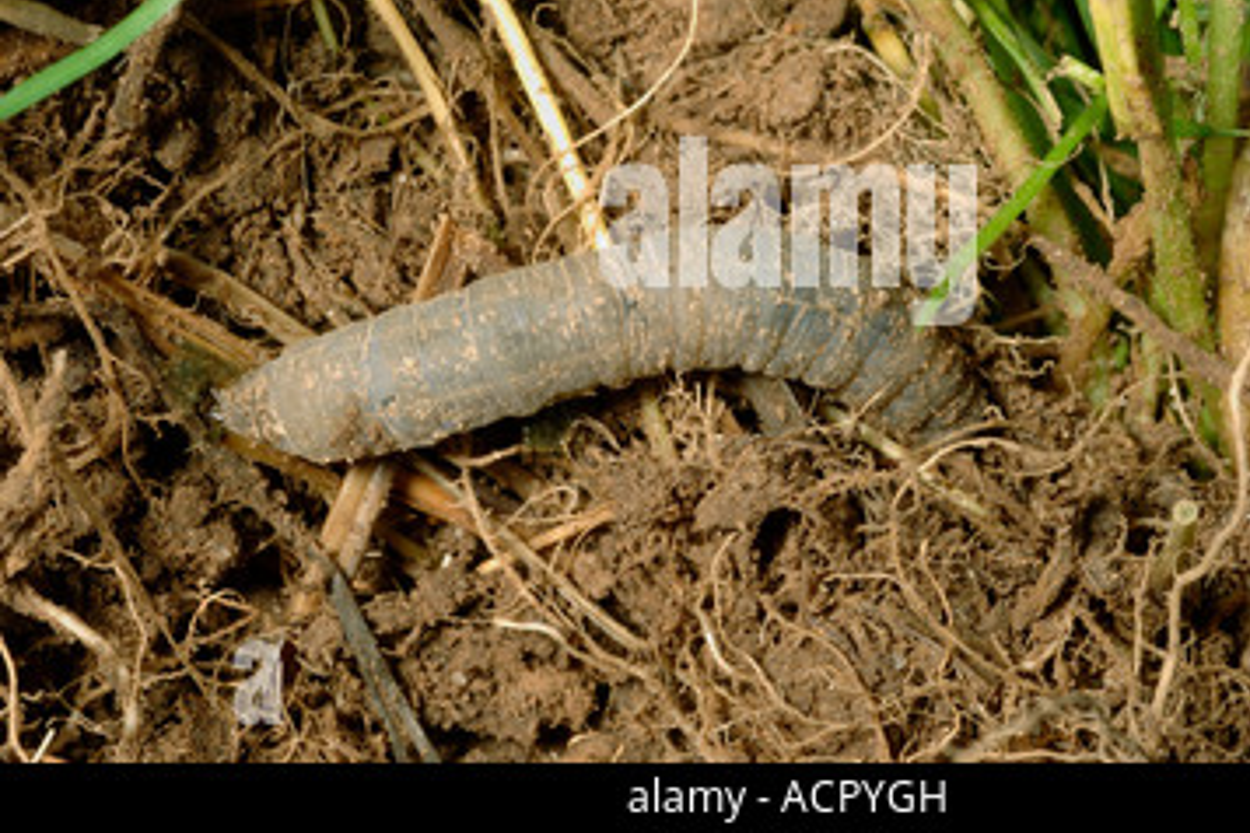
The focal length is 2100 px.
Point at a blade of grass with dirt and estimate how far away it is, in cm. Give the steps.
Position in the image: (1013, 204)
Opposite edges: (915, 323), (1108, 99)
Size in the image = √((1108 − 915)² + (323 − 99)²) = 296 px
Real size ≈ 1.2 cm
Distance from the camera = focal length × real size / size in the image = 2100 × 1.2 / 296 = 8.5 cm
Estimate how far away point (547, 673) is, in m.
0.09
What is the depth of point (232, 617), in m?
0.09
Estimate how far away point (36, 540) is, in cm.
8.6
